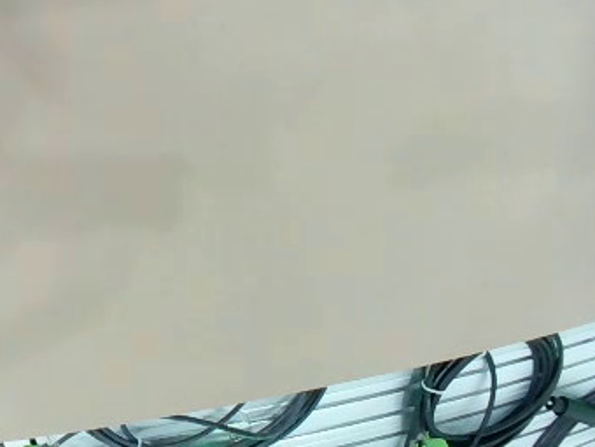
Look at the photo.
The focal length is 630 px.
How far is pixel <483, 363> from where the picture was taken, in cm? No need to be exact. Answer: 61 cm
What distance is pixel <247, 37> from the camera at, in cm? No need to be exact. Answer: 27 cm
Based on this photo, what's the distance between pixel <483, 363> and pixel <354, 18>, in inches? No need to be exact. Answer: 17 in
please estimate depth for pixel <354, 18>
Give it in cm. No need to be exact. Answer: 28 cm
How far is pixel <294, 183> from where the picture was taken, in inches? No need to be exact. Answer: 12 in
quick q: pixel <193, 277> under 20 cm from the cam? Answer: no
